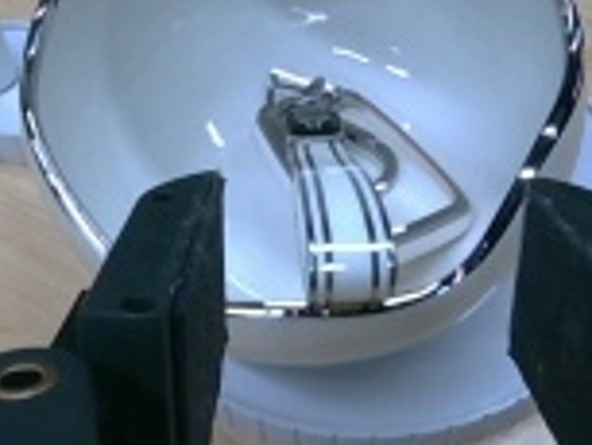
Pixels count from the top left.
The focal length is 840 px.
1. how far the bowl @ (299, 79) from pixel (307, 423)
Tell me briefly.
approx 102 mm
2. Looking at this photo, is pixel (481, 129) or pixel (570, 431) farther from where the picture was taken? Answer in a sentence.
The farther one is pixel (481, 129).
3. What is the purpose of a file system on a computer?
A file system organises how data is stored, named and retrieved on a storage device.
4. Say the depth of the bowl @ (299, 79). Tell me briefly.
256 mm, roughly.
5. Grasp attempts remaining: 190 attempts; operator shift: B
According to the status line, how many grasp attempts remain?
There are 190 grasp attempts remaining.
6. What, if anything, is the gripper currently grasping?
Nothing; its jaws are open.
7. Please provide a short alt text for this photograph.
A metal clip with a striped strap lies in a white bowl with a shiny silver rim, viewed between two dark gripper jaws.
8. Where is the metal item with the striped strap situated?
Inside the white bowl.
